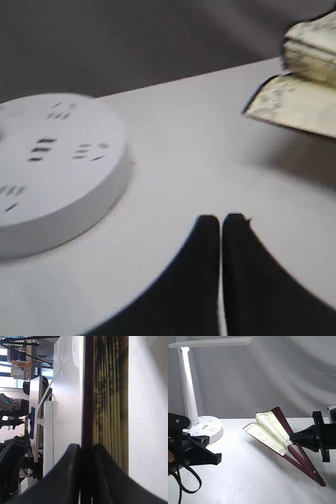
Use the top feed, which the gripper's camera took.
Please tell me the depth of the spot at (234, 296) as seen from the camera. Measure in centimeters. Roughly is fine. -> I'd say 8 centimeters.
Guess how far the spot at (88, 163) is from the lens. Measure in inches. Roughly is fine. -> Its depth is about 12 inches.
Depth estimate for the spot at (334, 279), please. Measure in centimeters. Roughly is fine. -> Estimated at 26 centimeters.
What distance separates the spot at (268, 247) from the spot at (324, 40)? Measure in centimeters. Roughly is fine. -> Close to 15 centimeters.
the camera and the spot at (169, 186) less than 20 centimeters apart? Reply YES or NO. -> NO
